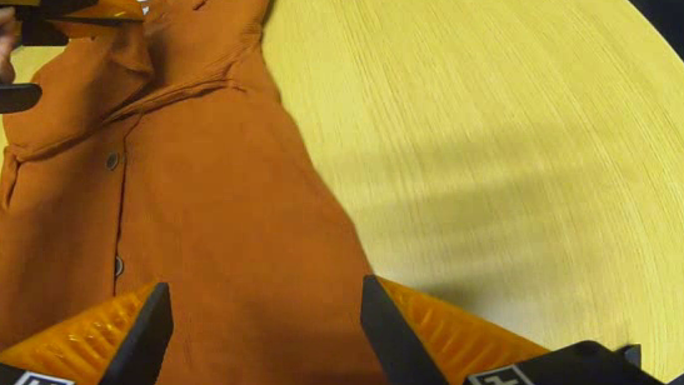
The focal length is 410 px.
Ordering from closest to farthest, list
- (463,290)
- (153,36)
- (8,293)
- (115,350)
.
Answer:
(115,350) < (463,290) < (8,293) < (153,36)

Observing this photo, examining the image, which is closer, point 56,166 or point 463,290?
point 463,290

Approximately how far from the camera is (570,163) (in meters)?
0.267

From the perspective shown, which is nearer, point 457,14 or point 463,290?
point 463,290

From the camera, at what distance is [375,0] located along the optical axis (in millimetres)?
379

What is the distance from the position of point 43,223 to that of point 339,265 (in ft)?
1.044

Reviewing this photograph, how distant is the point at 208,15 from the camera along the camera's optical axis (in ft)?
1.344

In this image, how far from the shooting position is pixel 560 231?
251 mm

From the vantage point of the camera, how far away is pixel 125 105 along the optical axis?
0.372 metres

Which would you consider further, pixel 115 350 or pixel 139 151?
pixel 139 151

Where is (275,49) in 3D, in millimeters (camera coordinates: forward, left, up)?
(380, 65, 165)

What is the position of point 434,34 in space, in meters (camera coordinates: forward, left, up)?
(0.343, -0.093, 0.162)

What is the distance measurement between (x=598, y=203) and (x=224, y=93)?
1.130 feet

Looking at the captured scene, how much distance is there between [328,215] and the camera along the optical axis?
0.951 feet

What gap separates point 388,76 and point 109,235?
298mm

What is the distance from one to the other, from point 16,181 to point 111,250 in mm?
222

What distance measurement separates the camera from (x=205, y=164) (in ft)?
1.084

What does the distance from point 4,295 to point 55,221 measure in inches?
4.88

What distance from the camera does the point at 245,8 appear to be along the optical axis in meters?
0.386

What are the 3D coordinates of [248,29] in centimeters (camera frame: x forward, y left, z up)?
(37.4, 9.4, 19.1)

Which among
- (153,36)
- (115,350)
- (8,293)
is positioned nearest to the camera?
(115,350)

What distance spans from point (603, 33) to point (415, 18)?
7.68 inches

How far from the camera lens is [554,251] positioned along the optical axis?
0.248 m
